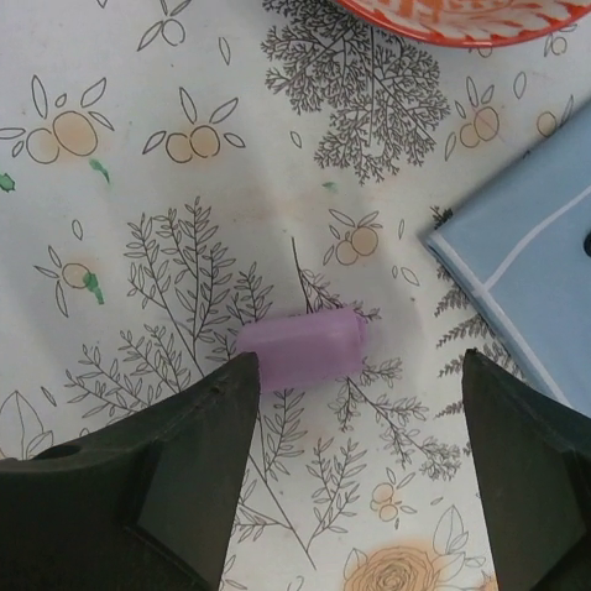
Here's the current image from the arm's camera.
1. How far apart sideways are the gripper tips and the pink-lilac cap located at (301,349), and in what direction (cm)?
1.9cm to the left to line up with the pink-lilac cap located at (301,349).
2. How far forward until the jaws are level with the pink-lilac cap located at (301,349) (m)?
The pink-lilac cap located at (301,349): 0.007m.
